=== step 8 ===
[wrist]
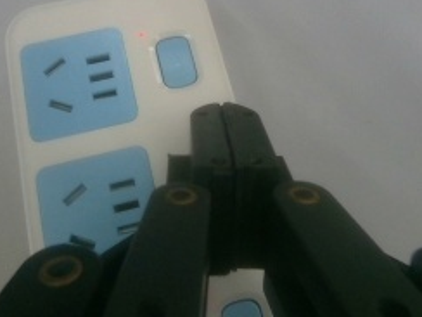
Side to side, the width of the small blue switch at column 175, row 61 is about 1.1 centimetres.
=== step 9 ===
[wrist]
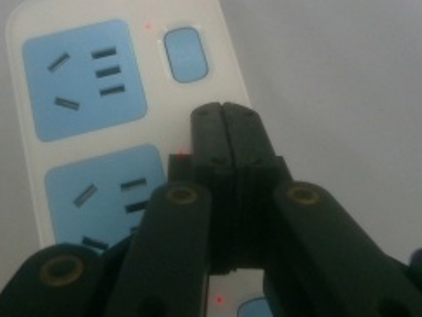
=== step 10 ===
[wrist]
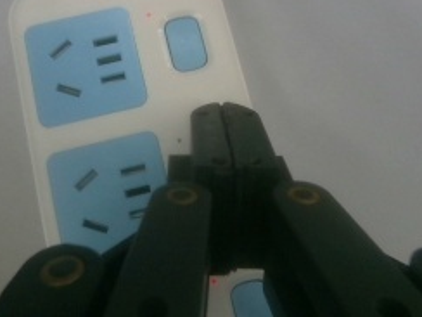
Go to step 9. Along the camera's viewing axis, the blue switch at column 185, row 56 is 12.0 centimetres out.
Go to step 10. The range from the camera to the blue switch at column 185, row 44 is 12.2 centimetres.
